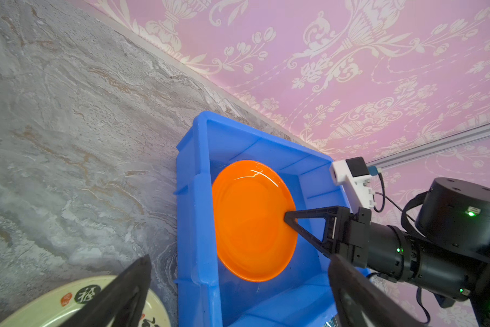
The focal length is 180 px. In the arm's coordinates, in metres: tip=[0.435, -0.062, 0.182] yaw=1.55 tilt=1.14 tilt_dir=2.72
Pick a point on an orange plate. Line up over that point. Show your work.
Orange plate: at (253, 201)
Spot straight below the gripper: (141, 271)
Gap right in the picture ≈ 0.121 m
Gap up in the picture ≈ 0.085 m
Picture right, in the arm's axes = (cos(yaw), sin(yaw)) = (cos(1.55), sin(1.55)) = (0.021, 1.000)
Picture up, in the arm's axes = (-sin(yaw), cos(yaw)) = (-1.000, 0.021)
Move = gap right * picture right + gap up * picture up = 0.121 * (0.021, 1.000) + 0.085 * (-1.000, 0.021) = (-0.082, 0.123) m
Goal = tip + move = (0.435, -0.062) + (-0.082, 0.123) = (0.353, 0.061) m
Distance to move = sqrt((-0.082)^2 + 0.123^2) = 0.148 m
Lined up before moving (within 0.02 m)? 0.148 >= 0.02, so no
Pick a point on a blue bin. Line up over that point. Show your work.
Blue bin: at (219, 300)
Spot straight below the gripper: (141, 271)
Gap right in the picture ≈ 0.038 m
Gap up in the picture ≈ -0.020 m
Picture right, in the arm's axes = (cos(yaw), sin(yaw)) = (cos(1.55), sin(1.55)) = (0.021, 1.000)
Picture up, in the arm's axes = (-sin(yaw), cos(yaw)) = (-1.000, 0.021)
Move = gap right * picture right + gap up * picture up = 0.038 * (0.021, 1.000) + (-0.020) * (-1.000, 0.021) = (0.021, 0.038) m
Goal = tip + move = (0.435, -0.062) + (0.021, 0.038) = (0.456, -0.024) m
Distance to move = sqrt(0.021^2 + 0.038^2) = 0.043 m
Lined up before moving (within 0.02 m)? 0.043 >= 0.02, so no
